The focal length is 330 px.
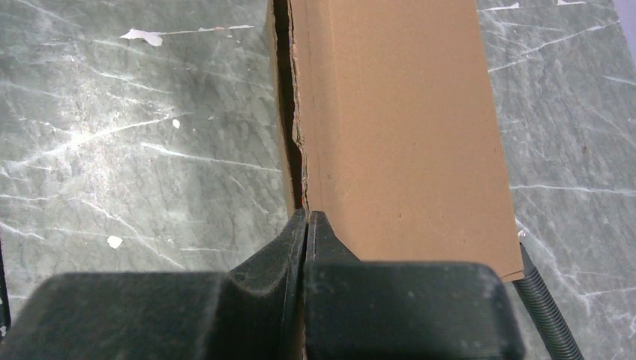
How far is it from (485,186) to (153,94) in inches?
11.05

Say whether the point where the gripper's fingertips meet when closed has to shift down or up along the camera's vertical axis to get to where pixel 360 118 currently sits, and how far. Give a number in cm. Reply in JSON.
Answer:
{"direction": "up", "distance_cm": 5.5}

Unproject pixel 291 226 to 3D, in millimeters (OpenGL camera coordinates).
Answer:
(-12, -18, -118)

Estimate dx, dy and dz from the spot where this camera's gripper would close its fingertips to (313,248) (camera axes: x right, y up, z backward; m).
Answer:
(0.003, -0.002, 0.052)

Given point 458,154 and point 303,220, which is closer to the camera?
point 303,220

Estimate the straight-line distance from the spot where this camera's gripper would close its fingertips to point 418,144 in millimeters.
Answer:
103

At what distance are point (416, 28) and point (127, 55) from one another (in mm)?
240

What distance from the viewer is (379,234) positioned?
0.193m

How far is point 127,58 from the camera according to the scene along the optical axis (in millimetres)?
277

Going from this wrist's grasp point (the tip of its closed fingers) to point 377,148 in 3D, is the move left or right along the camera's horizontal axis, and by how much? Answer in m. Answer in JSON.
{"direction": "right", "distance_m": 0.039}

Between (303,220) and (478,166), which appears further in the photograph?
(478,166)

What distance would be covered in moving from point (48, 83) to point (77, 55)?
0.032 metres

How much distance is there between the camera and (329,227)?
11.9 centimetres

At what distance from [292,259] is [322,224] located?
0.034 meters

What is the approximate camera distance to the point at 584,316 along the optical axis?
34.8cm

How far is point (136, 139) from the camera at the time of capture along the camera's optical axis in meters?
0.269

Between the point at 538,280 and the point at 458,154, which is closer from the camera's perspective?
the point at 458,154

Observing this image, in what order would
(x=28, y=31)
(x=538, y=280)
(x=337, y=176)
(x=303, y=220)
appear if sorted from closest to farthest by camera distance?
(x=303, y=220)
(x=337, y=176)
(x=28, y=31)
(x=538, y=280)

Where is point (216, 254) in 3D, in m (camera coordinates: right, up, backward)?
(-0.089, -0.063, -0.270)

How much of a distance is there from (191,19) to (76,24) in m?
0.092

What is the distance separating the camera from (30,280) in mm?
237

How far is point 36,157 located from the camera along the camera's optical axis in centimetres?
25.0

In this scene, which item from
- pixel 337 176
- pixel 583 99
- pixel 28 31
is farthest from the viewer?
pixel 583 99

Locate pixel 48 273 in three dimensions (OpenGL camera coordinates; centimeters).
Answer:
(-20.6, -7.1, -24.1)

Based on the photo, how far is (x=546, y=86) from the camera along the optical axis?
386mm

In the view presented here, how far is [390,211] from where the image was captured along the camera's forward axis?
0.648ft

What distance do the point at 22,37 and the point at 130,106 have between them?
0.322 ft
